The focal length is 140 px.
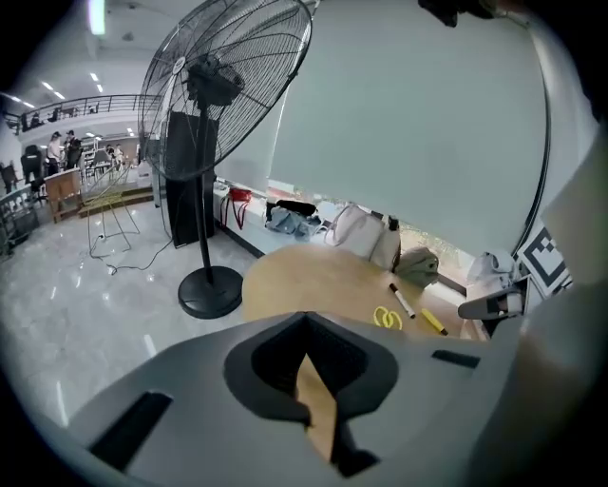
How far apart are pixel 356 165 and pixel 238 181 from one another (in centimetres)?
116.0

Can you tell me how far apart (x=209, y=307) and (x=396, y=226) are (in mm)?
953

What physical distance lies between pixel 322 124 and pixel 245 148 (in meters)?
0.814

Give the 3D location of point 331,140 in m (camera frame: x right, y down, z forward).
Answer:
(0.169, -0.621, 0.745)

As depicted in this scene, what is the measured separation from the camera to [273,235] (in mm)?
933

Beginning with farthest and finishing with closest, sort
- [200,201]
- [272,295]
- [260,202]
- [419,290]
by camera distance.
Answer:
[260,202] > [200,201] > [419,290] > [272,295]

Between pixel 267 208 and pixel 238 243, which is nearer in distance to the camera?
pixel 267 208

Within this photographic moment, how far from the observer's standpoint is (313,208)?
2.716ft

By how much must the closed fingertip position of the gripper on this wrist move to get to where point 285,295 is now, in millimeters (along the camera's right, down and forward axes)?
(-51, 76, 234)

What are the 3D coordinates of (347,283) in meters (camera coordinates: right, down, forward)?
(0.140, 0.128, 0.432)

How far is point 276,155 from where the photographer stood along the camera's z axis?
3.162 feet

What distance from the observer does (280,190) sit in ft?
3.750

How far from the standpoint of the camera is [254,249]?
3.828 feet

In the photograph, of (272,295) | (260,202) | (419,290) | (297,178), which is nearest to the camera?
(272,295)

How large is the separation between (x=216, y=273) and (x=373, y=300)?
0.908 meters

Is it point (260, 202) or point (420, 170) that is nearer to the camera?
point (420, 170)

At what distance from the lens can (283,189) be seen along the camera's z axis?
1.131 meters

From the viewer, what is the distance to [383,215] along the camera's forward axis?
2.446 feet

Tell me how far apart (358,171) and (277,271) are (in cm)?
70.1

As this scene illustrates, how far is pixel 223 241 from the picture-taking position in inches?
51.06

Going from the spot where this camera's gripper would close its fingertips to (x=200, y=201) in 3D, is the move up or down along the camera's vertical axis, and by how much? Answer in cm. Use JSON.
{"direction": "up", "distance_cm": 23.6}

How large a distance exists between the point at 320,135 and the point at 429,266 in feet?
3.011

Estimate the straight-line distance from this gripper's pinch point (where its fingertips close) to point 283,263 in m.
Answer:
0.351

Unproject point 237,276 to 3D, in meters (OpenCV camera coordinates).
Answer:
(-0.441, 0.221, 0.897)

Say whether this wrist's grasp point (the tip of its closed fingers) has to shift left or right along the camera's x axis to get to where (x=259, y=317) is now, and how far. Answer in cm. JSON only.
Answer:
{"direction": "left", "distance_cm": 9.8}

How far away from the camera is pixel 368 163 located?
690mm

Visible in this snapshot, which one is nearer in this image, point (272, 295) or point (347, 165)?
point (272, 295)
